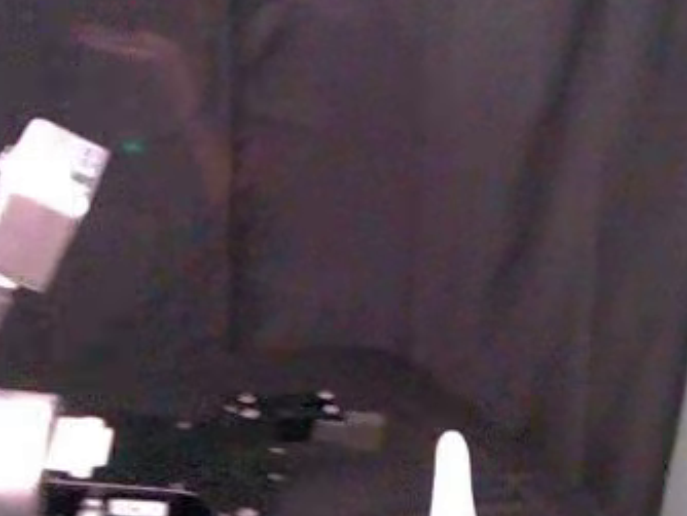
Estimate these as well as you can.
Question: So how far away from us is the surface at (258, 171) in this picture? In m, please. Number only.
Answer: 0.815

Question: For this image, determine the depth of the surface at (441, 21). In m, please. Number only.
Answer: 0.808

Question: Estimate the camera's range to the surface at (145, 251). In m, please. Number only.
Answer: 0.800

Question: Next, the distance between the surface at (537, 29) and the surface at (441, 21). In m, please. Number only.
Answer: 0.098

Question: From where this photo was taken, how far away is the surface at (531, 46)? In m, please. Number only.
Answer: 0.816

